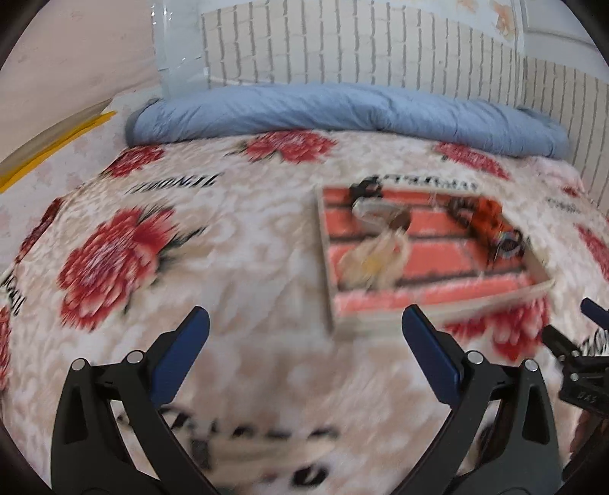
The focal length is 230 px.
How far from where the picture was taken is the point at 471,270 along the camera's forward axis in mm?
251

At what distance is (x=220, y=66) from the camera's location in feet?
2.844

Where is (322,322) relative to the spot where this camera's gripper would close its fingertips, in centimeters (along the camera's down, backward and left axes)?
(4.1, -8.2, -1.7)

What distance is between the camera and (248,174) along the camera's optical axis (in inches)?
18.18

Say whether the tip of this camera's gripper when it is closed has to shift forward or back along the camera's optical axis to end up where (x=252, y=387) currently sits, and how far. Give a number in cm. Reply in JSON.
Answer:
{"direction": "forward", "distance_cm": 3.6}

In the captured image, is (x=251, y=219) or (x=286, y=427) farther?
(x=251, y=219)

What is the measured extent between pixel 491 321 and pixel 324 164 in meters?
0.428

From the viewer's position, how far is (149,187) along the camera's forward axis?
0.463 metres

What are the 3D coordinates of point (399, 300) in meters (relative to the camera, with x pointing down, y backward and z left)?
(0.060, -0.225, -0.099)

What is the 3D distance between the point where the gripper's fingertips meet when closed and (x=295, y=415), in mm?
103

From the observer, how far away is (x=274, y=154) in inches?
21.08

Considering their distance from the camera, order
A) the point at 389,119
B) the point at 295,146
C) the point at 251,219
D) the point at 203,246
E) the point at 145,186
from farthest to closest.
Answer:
the point at 389,119
the point at 295,146
the point at 145,186
the point at 251,219
the point at 203,246

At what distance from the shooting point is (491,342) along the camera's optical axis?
178mm

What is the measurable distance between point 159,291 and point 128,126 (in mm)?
856

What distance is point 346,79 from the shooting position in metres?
0.917

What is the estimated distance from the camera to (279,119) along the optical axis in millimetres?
667

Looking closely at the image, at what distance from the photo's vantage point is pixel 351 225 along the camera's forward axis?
32.1 centimetres

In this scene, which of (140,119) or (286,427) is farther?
(140,119)

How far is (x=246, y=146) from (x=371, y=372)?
0.628 metres

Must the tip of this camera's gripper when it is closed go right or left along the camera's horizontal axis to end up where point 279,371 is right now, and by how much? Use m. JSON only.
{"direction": "left", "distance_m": 0.021}

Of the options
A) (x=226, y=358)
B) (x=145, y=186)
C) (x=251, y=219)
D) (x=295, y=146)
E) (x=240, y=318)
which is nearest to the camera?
(x=226, y=358)

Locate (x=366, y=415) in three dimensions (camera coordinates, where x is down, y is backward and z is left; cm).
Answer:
(13.9, -14.7, -5.0)

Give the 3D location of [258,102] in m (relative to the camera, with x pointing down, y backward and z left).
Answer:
(-0.457, -0.663, 0.151)

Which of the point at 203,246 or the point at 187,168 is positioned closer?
the point at 203,246

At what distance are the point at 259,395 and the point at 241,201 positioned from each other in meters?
0.298

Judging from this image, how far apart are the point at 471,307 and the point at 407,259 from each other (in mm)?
92

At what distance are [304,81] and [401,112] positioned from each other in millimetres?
549
